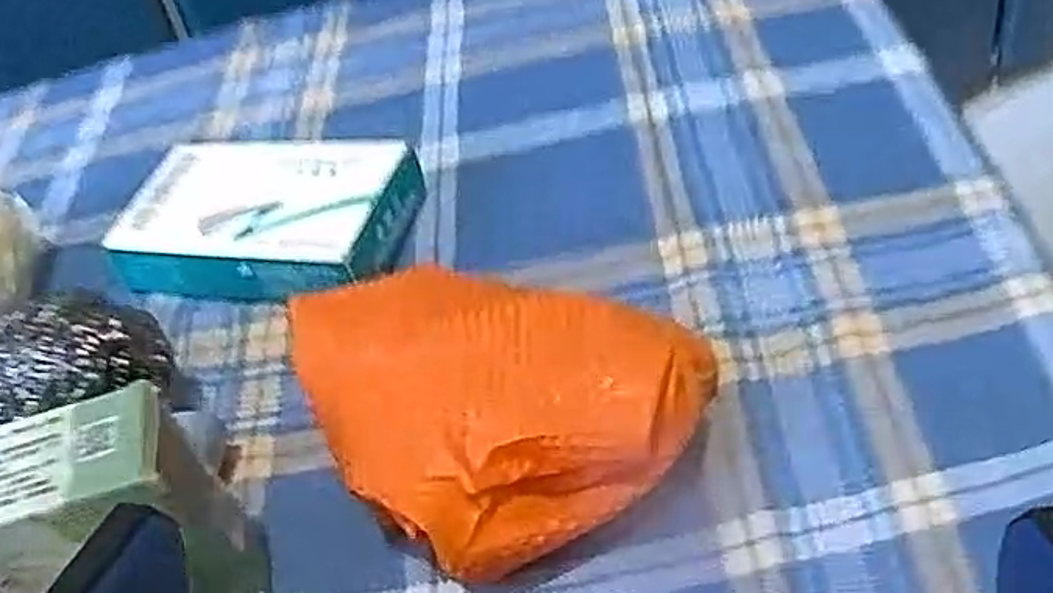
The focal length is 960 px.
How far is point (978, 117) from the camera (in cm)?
111.3
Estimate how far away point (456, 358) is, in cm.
19.6
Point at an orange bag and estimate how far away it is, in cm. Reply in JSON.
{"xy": [499, 406], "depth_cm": 18.5}
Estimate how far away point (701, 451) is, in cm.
20.6
